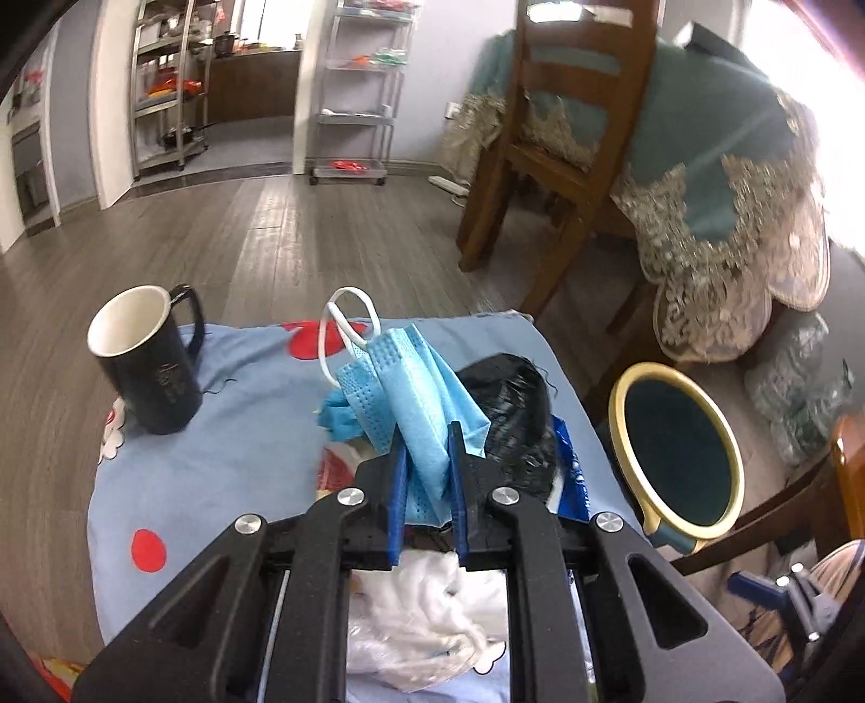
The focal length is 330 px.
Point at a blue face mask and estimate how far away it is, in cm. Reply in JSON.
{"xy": [398, 382], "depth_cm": 10.8}
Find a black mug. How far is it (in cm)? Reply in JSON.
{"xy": [163, 374], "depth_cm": 20.0}
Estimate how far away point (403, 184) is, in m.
1.429
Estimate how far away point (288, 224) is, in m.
0.994
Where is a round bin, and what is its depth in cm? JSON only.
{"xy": [674, 445], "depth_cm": 42.3}
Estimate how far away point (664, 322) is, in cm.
42.0
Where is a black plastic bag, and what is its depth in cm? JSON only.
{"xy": [506, 384], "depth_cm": 21.6}
